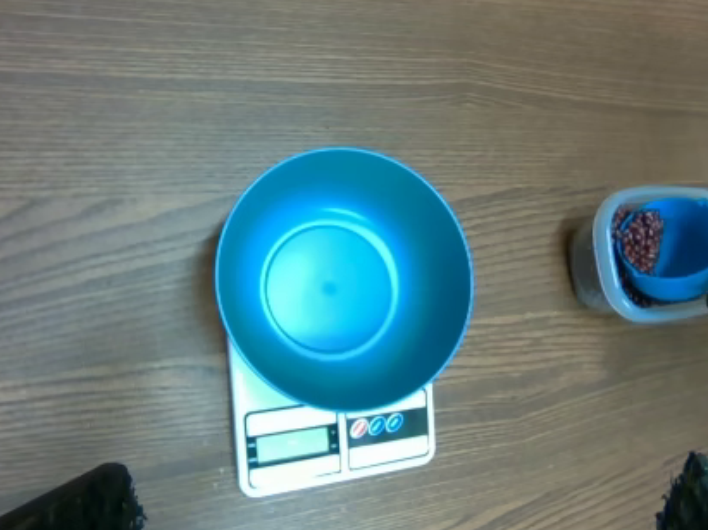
Where is the bowl at (x=345, y=262) vertically in the frame compared to the white square digital scale at (x=305, y=446), up or down? -> Up
Direction to move the bowl at (x=345, y=262) so it's aligned with the gripper (right/left, image frame)? -> Right
State whether the white square digital scale at (x=305, y=446) appears to the right or left of the fingertips in the image. -> Left
